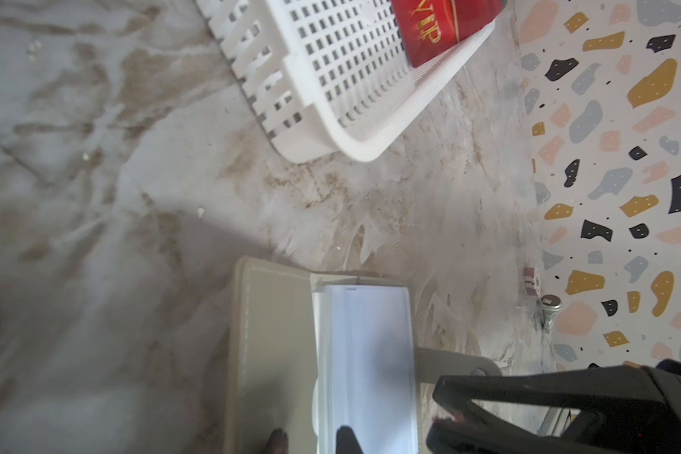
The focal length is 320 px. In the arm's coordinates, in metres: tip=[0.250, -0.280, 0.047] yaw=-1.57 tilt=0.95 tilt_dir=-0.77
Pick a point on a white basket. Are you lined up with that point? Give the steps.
White basket: pixel (334, 68)
Where the gripper would land if lowered vertically: (249, 420)
Error right in the picture ≈ 0.041 m
Error up in the picture ≈ 0.157 m
Picture right, in the arm's axes = (cos(yaw), sin(yaw)) = (cos(-1.57), sin(-1.57)) = (0.001, -1.000)
Picture up, in the arm's axes = (-sin(yaw), cos(yaw)) = (1.000, 0.001)
Move = error right × picture right + error up × picture up = 0.041 × (0.001, -1.000) + 0.157 × (1.000, 0.001) = (0.157, -0.041) m
Goal = tip + move = (0.250, -0.280) + (0.157, -0.041) = (0.407, -0.321) m
Length of the move = √(0.157² + (-0.041)²) = 0.162 m
Lined up (within 0.02 m)? 0.162 ≥ 0.02, so no
